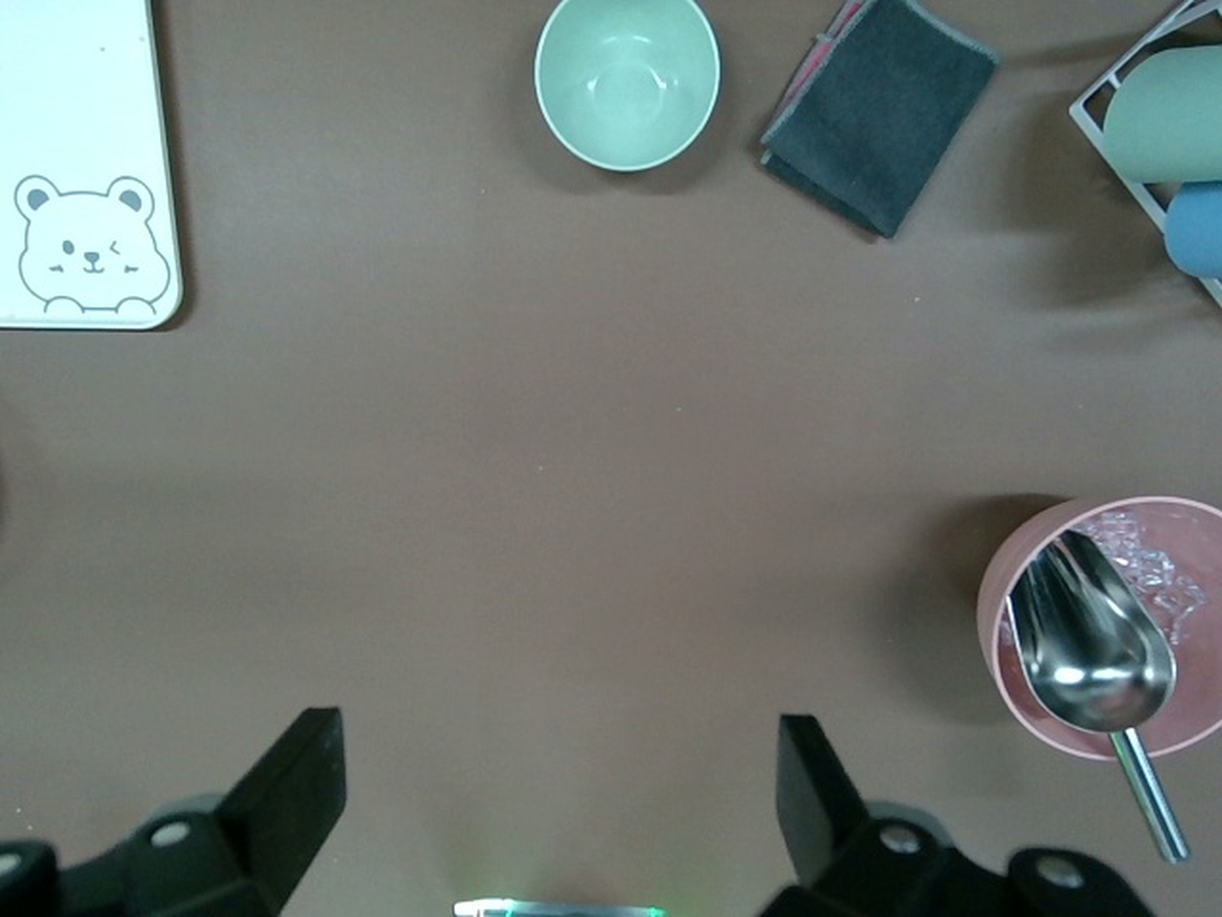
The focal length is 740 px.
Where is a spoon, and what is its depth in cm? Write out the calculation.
Pixel: (1093, 648)
Edges: (1080, 728), (1172, 661)
Apparent span = sqrt((1172 - 1080)^2 + (728 - 661)^2) = 114 px
Actual span: about 7.8 cm
Distance = focal length * actual span / apparent span = 740 * 7.8 / 114 = 50.6 cm
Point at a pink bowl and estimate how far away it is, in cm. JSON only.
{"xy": [1177, 526], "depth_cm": 54.4}
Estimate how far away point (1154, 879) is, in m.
0.645
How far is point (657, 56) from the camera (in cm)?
50.6
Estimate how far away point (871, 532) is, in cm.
58.9
